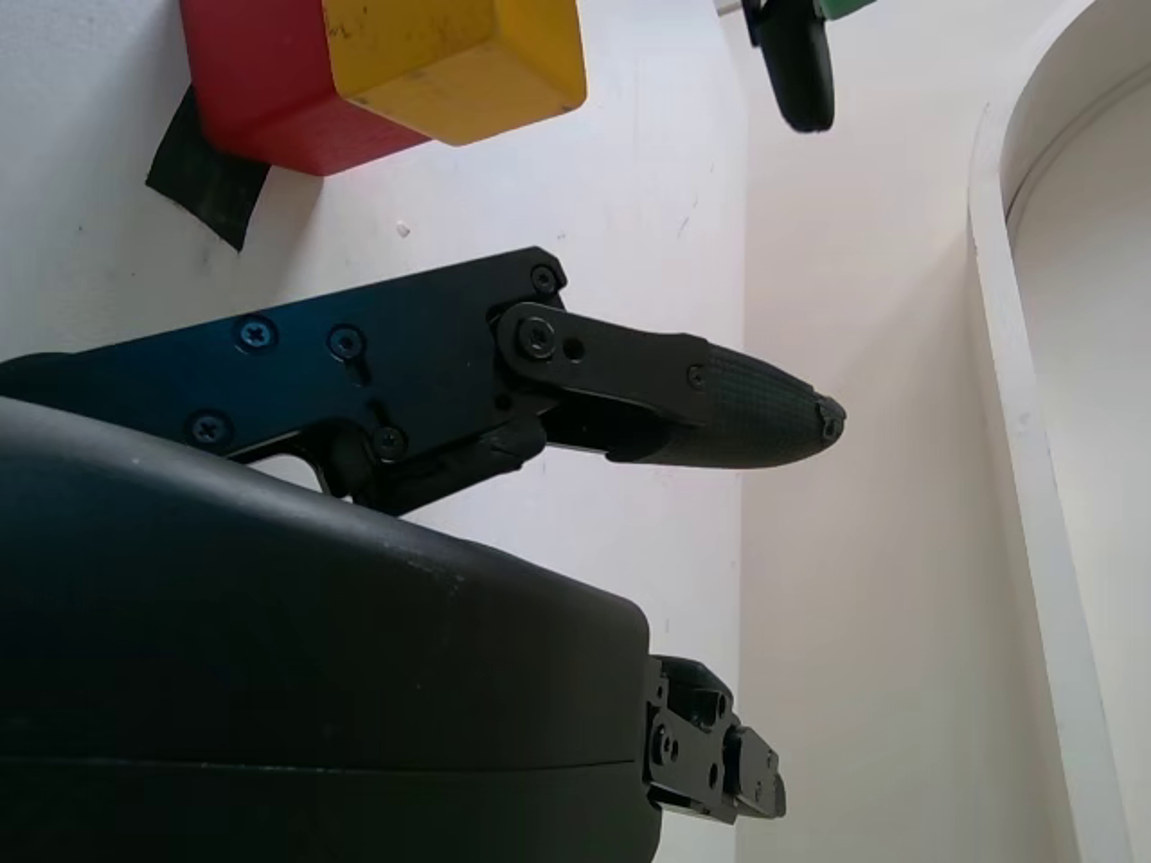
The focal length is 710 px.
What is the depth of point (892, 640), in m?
0.654
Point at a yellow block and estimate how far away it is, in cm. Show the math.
Location: (457, 71)
Endpoints: (333, 72), (583, 72)
Apparent size = 583 - 333 = 250 px
Real size ≈ 6.4 cm
Distance = focal length · real size / apparent size = 710 · 6.4 / 250 = 18.2 cm
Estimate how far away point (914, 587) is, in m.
0.663
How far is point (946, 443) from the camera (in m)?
0.700
